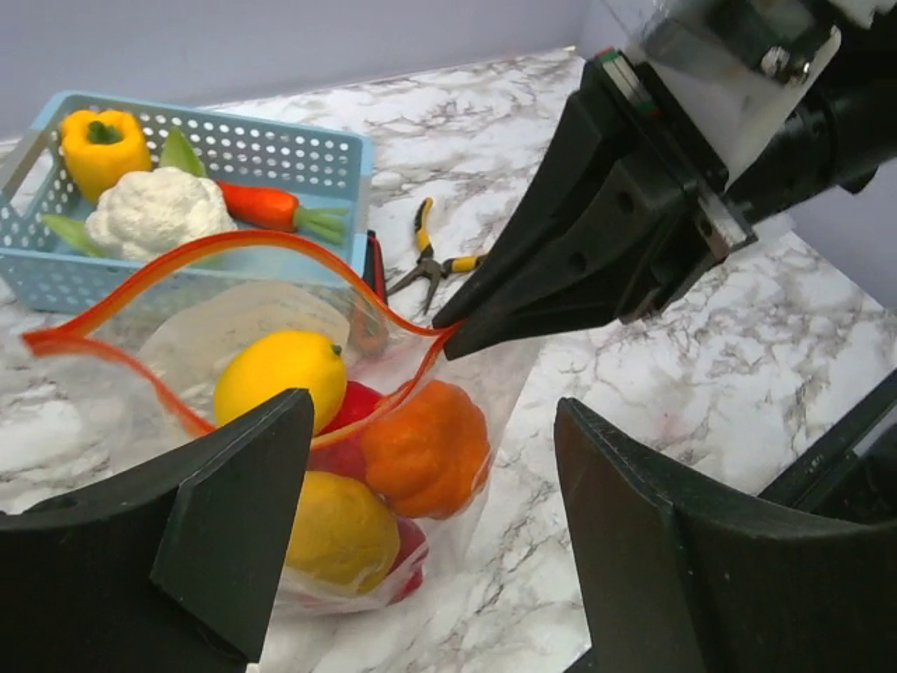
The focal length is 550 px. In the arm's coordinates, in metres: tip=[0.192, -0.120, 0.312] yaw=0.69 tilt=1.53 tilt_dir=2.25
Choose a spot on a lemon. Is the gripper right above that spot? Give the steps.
Lemon: pixel (344, 540)
Where the gripper would land: (367, 607)
Offset right in the picture: about -0.019 m
Offset up in the picture: about 0.016 m
Picture right, in the arm's axes = (cos(yaw), sin(yaw)) = (cos(0.69), sin(0.69)) = (0.771, 0.637)
Picture up, in the arm's axes = (-sin(yaw), cos(yaw)) = (-0.637, 0.771)
Move = offset right * picture right + offset up * picture up = -0.019 * (0.771, 0.637) + 0.016 * (-0.637, 0.771) = (-0.025, 0.000) m
Target = tip + move = (0.192, -0.120) + (-0.025, 0.000) = (0.167, -0.120) m
Distance to move = sqrt((-0.025)^2 + 0.000^2) = 0.025 m
Lined up (within 0.02 m)? 0.025 >= 0.02, so no
